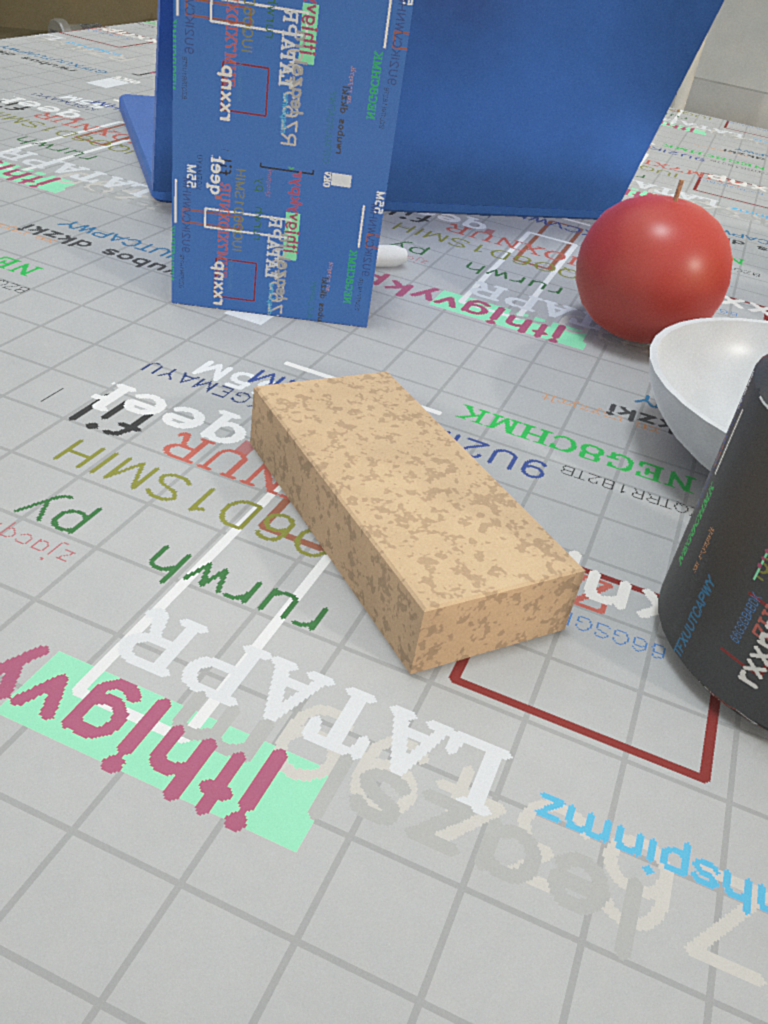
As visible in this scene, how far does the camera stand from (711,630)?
0.855ft

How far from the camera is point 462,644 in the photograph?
264mm

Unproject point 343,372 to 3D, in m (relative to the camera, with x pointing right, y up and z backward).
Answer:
(-0.018, 0.063, -0.408)

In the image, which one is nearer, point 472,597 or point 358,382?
point 472,597

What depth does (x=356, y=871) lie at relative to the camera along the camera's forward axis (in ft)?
0.683

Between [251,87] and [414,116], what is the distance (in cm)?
19.4

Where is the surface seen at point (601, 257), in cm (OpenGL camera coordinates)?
(10.9, 12.7, -45.1)

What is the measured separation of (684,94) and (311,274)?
220.5 cm

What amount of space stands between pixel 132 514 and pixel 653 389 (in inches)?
8.38

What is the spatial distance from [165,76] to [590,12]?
0.248m

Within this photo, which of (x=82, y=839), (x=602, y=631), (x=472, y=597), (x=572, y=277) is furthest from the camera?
(x=572, y=277)

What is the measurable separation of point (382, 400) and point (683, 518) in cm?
12.6

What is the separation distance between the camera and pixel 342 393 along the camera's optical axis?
1.109 feet

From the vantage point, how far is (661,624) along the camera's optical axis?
0.940 ft

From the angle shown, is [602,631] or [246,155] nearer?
[602,631]

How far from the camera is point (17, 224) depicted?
1.622ft

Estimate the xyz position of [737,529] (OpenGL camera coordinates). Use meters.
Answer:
(0.097, -0.005, -0.247)

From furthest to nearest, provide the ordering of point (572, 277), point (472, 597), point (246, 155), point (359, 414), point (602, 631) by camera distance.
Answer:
point (572, 277) → point (246, 155) → point (359, 414) → point (602, 631) → point (472, 597)

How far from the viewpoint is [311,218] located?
1.370 feet

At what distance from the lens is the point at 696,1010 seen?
193mm

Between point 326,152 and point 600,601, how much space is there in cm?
23.5

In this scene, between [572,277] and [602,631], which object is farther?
[572,277]

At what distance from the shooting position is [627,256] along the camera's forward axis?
441mm
